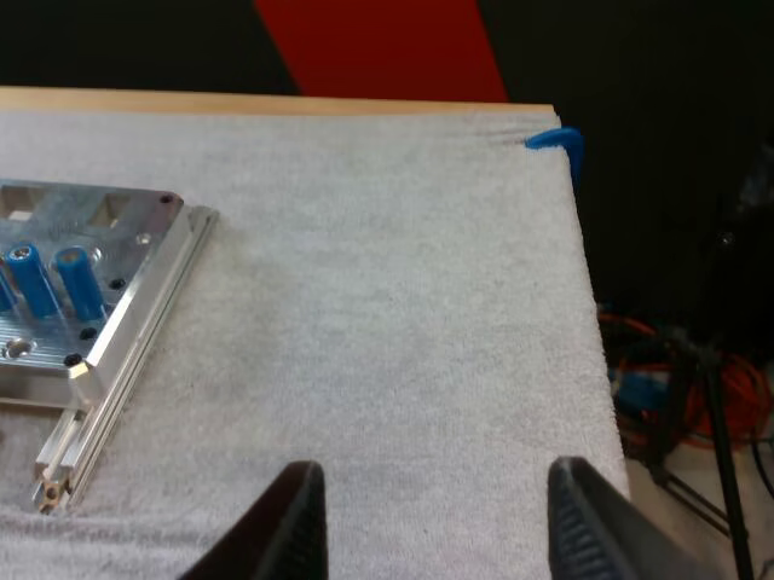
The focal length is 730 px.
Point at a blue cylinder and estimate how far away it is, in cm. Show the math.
Position in the image: (74, 266)
Opposite edges: (68, 249), (92, 318)
Size in the image = √((92 - 68)² + (318 - 249)²) = 73 px
True size ≈ 4.8 cm
Distance = focal length × true size / size in the image = 730 × 4.8 / 73 = 48.0 cm
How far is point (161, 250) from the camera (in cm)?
53.2
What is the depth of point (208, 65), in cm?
110.8
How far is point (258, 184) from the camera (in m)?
0.682
